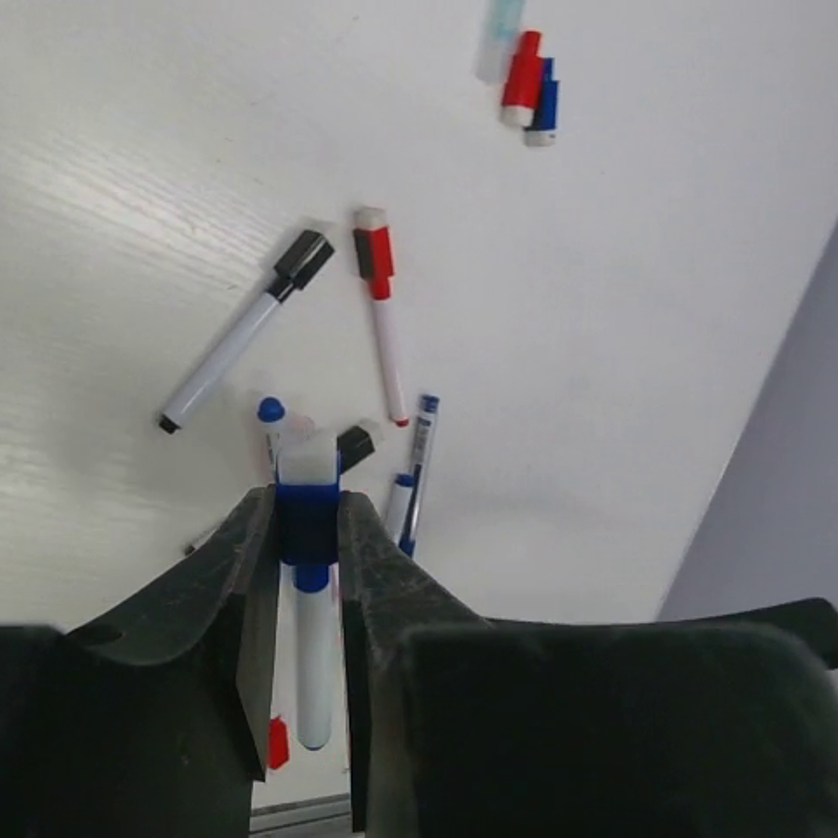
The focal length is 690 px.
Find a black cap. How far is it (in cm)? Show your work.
Pixel: (309, 252)
Edge pixels: (274, 295), (323, 236)
Size in the image = √((323 − 274)² + (295 − 236)²) = 77 px
Actual size ≈ 3.2 cm
Distance from the camera = focal length × actual size / size in the image = 690 × 3.2 / 77 = 28.7 cm
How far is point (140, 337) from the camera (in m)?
0.265
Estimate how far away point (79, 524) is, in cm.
27.5
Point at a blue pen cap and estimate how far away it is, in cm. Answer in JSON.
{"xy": [271, 411], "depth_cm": 27.9}
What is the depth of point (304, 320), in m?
0.306
